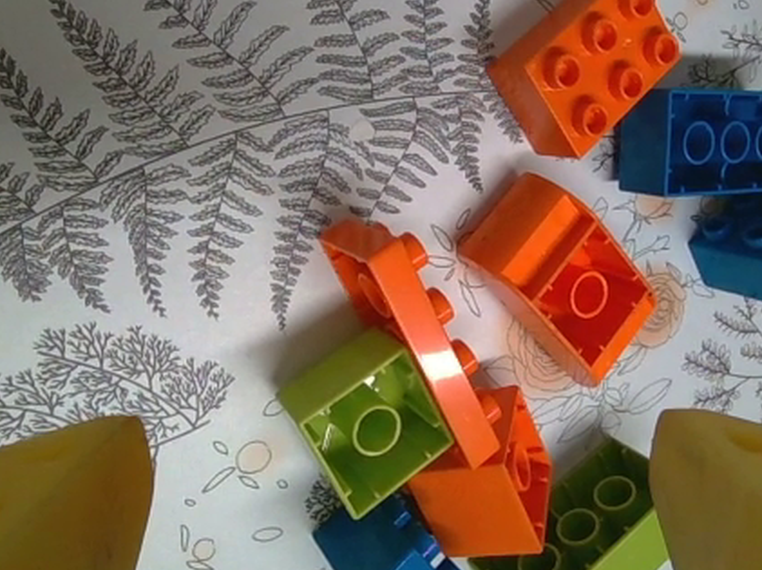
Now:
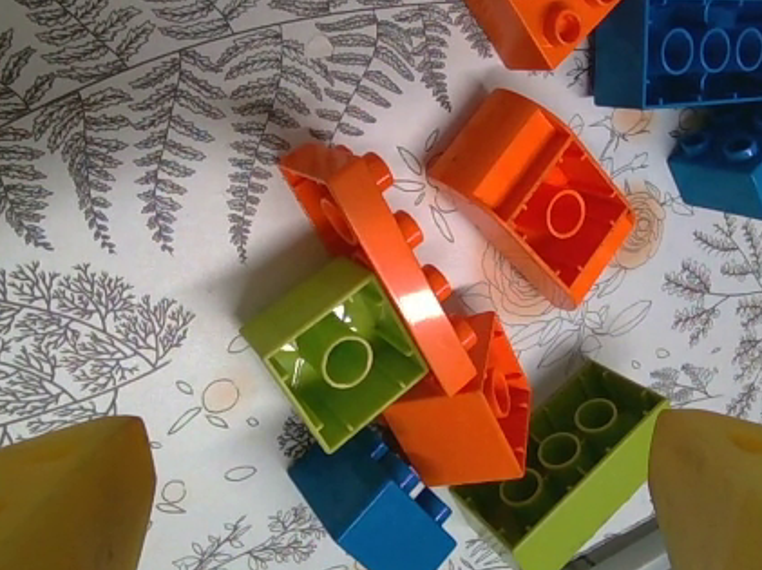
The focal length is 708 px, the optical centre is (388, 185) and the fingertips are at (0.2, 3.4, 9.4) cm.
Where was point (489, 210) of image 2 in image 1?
[516, 289]
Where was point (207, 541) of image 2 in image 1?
out of view
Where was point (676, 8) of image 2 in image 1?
[697, 102]
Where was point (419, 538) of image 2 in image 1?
out of view
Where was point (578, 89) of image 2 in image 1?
[603, 174]
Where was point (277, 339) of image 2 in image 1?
[312, 405]
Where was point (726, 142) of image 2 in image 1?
[746, 229]
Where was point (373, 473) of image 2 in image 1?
[396, 540]
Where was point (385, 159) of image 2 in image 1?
[420, 238]
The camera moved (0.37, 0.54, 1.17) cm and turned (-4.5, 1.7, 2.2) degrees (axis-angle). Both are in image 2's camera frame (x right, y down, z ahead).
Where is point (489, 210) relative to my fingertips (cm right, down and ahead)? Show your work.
In image 1: (516, 289)
Lens distortion: small
With the camera's turn undone = (516, 289) rotated by (4.5, -1.7, -2.2) degrees = (496, 228)
Shift in y = 228 − 210 = 18 px
Pixels from centre = 228 − 185 = 43 px
Depth = (focal length × move down − pixels from centre × move ahead) ÷ shift = (708 × 0.54 − 43 × 1.17) ÷ 18 = (382.32 − 50.31) ÷ 18 = 332.01 ÷ 18 = 18.4 cm
Right of the camera = (x − centre x) × depth ÷ focal length = (489 − 388) × 18.4 ÷ 708 = 2.6 cm
Down from the camera = (y − centre y) × depth ÷ focal length = (210 − 185) × 18.4 ÷ 708 = 0.6 cm
Offset = (right, down, depth) − fingertips = (2.6, 0.6, 18.4) − (0.2, 3.4, 9.4) = (2.4, -2.8, 9.0) cm
Between the fingers? no
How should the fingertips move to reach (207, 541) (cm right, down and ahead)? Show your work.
In image 1: out of view, so can't triangulate
Depth ≈ 17.8 cm
Right of the camera ≈ -4.6 cm
Down from the camera ≈ 9.1 cm
Offset = (right, down, depth) − fingertips = (-4.6, 9.1, 17.8) − (0.2, 3.4, 9.4) = (-4.8, 5.7, 8.4) cm
Between the fingers? no
